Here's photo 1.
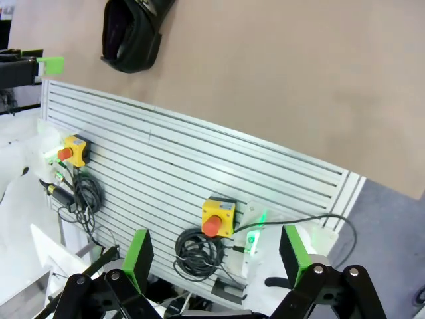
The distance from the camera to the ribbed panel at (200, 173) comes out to 60 cm.
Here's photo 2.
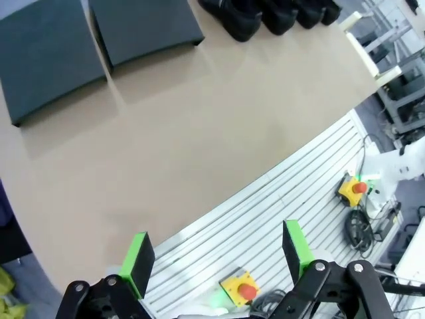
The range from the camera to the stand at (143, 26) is 44 cm.
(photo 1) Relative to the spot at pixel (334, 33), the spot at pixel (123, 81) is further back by 14 cm.
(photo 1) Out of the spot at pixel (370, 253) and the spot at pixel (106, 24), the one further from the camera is the spot at pixel (370, 253).
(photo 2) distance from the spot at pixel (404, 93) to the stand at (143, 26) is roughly 285 cm
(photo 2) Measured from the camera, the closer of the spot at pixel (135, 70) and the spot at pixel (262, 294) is the spot at pixel (135, 70).
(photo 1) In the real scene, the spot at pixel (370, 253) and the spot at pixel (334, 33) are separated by 150 cm, point to point.
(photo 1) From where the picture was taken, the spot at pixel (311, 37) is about 31 cm away.
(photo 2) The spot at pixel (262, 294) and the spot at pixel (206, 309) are 18 cm apart.
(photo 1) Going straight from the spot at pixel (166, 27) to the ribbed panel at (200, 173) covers 35 cm.
